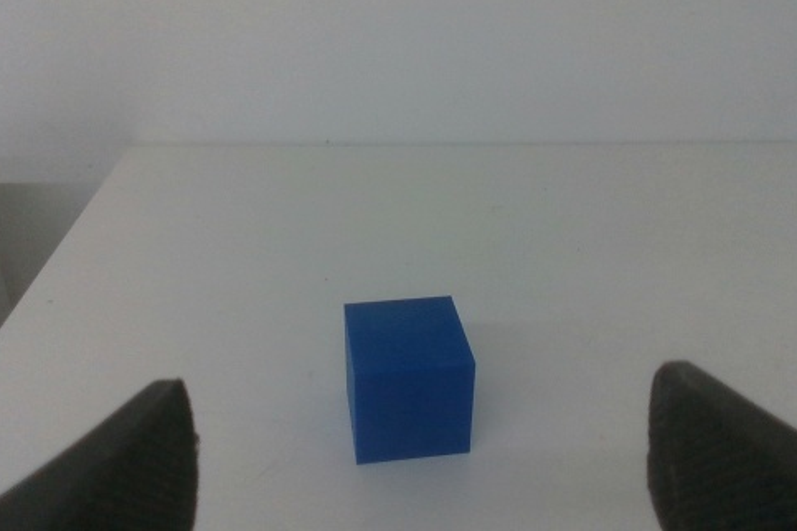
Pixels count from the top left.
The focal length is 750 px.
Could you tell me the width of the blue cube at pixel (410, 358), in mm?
53
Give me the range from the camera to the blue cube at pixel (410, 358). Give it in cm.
31.1
